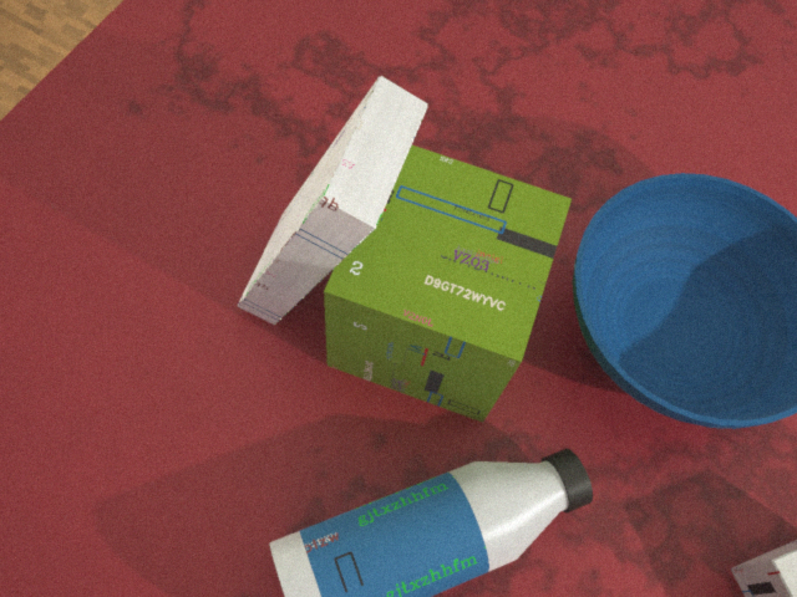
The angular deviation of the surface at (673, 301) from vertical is 90 deg.
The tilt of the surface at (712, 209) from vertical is 23 deg.
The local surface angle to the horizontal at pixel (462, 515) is 3 deg.
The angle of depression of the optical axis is 65 deg.
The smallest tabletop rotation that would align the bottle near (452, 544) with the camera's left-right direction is 22 deg.
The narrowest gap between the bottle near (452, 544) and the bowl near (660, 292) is 4.3 centimeters.
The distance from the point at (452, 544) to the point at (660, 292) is 21.3 centimeters.
